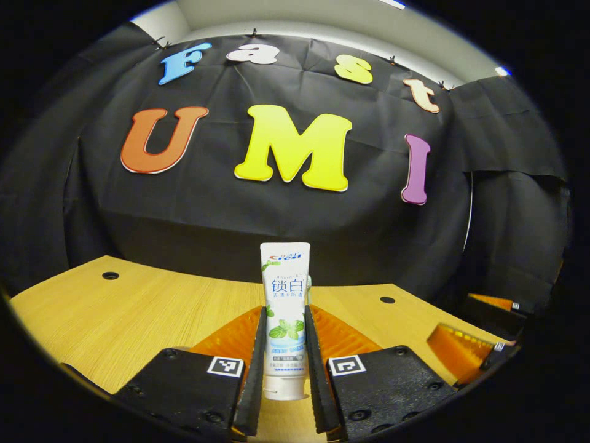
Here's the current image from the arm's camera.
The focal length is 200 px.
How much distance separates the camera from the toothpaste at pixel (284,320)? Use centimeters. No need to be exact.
11 centimeters

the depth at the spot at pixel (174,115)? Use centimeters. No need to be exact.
46 centimeters

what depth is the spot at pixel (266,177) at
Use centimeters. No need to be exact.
53 centimeters

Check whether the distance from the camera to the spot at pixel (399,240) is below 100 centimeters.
yes

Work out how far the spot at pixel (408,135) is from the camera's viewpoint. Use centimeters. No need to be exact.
60 centimeters

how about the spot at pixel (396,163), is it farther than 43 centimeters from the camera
yes

